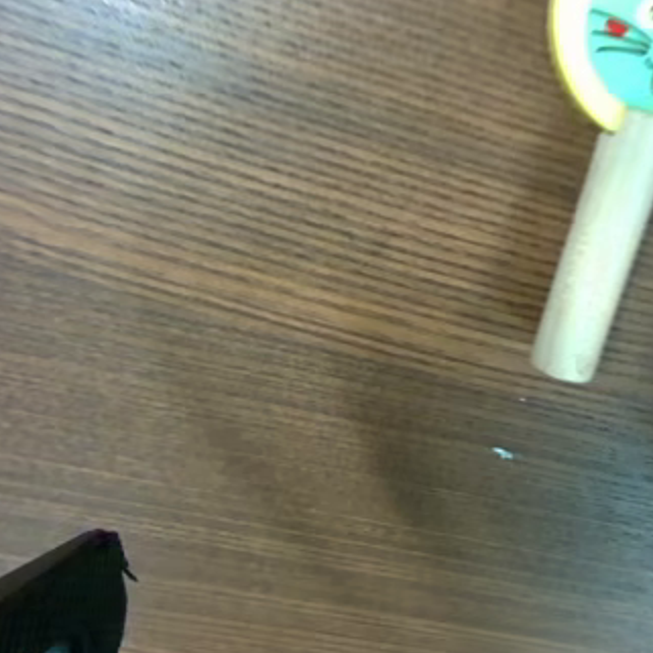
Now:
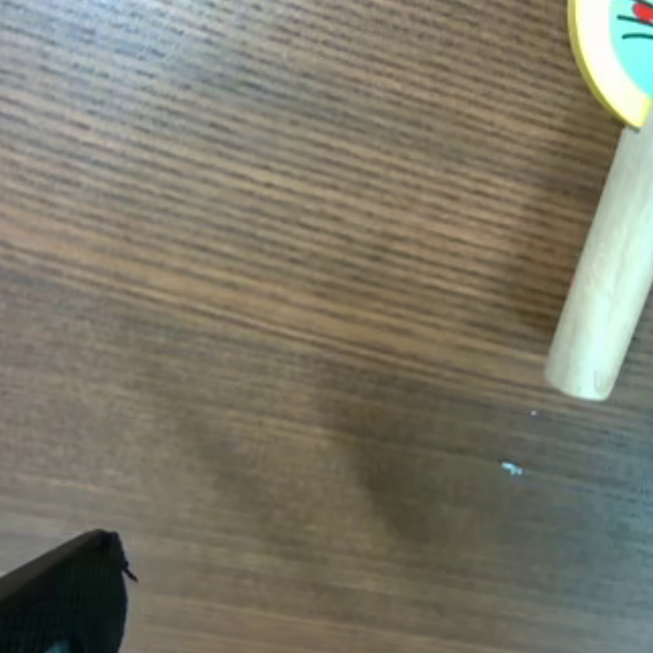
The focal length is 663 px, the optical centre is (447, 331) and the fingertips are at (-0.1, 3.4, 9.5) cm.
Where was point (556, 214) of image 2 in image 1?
[541, 212]
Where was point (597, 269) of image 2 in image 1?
[577, 262]
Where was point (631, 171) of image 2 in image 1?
[607, 172]
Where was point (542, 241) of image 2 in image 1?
[528, 237]
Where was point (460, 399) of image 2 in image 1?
[454, 386]
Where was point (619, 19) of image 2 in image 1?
[594, 33]
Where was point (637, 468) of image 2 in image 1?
[620, 452]
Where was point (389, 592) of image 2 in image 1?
[387, 575]
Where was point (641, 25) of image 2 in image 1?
[614, 39]
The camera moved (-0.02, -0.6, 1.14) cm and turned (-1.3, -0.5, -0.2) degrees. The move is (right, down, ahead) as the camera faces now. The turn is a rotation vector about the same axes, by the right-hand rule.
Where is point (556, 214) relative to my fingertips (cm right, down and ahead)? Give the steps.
In image 1: (541, 212)
Lens distortion: small
Corrected for the turn = (541, 212) rotated by (1.3, 0.5, 0.2) degrees = (548, 197)
Shift in y = 197 - 214 = -17 px
Pixels from centre = 197 - 331 = -134 px
Depth = (focal length × move down - pixels from centre × move ahead) / shift = (663 × (-0.6) - (-134) × 1.14) / (-17) = (-397.8 - (-152.76)) / (-17) = -245.04 / (-17) = 14.4 cm
Right of the camera = (x - centre x) × depth / focal length = (556 - 447) × 14.4 / 663 = 2.4 cm
Down from the camera = (y - centre y) × depth / focal length = (214 - 331) × 14.4 / 663 = -2.5 cm
Offset = (right, down, depth) - fingertips = (2.4, -2.5, 14.4) - (-0.1, 3.4, 9.5) = (2.5, -5.9, 4.9) cm
Between the fingers? no
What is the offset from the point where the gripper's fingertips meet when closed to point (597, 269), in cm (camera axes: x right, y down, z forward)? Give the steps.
In image 1: (577, 262)
Lens distortion: small
Corrected for the turn = (577, 262) rotated by (1.3, 0.5, 0.2) degrees = (584, 247)
Shift in y = 247 - 269 = -22 px
Pixels from centre = 247 - 331 = -84 px
Depth = (focal length × move down - pixels from centre × move ahead) / shift = (663 × (-0.6) - (-84) × 1.14) / (-22) = (-397.8 - (-95.76)) / (-22) = -302.04 / (-22) = 13.7 cm
Right of the camera = (x - centre x) × depth / focal length = (597 - 447) × 13.7 / 663 = 3.1 cm
Down from the camera = (y - centre y) × depth / focal length = (269 - 331) × 13.7 / 663 = -1.3 cm
Offset = (right, down, depth) - fingertips = (3.1, -1.3, 13.7) - (-0.1, 3.4, 9.5) = (3.2, -4.7, 4.2) cm
Between the fingers? no
